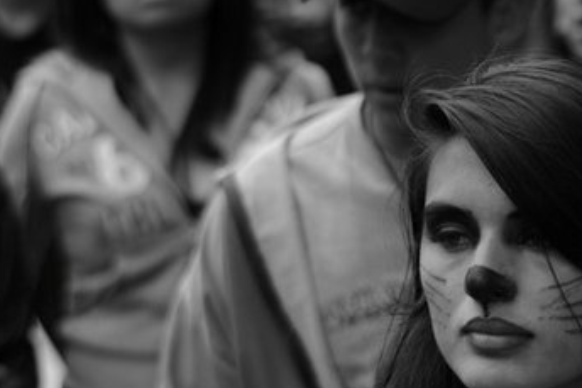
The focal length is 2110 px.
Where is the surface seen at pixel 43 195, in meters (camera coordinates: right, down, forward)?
(-0.64, 0.00, 5.45)

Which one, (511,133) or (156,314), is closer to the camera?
(511,133)

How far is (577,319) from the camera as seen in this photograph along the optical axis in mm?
2881

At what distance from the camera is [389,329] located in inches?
138

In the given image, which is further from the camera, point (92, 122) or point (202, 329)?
point (92, 122)

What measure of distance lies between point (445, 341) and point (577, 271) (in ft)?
0.71

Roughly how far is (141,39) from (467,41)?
1823 mm

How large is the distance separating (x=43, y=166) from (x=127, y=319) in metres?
0.47

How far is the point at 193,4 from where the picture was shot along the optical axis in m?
5.62

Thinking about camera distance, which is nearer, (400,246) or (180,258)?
(400,246)

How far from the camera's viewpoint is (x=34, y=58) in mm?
6776

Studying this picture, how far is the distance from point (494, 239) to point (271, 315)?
46.3 inches

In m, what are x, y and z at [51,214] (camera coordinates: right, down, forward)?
(-0.62, 0.05, 5.44)

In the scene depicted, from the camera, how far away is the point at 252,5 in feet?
18.9

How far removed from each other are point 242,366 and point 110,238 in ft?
4.64

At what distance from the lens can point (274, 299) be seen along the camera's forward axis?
3993mm

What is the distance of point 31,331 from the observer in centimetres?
498

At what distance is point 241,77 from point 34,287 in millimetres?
908

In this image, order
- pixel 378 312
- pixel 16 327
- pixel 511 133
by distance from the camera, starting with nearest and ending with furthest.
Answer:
pixel 511 133
pixel 378 312
pixel 16 327

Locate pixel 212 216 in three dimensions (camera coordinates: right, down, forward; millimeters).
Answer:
(-154, 43, 4142)

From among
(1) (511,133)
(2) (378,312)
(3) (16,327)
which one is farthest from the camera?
(3) (16,327)

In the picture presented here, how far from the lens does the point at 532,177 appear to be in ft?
9.33

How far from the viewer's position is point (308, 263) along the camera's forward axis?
3989 millimetres
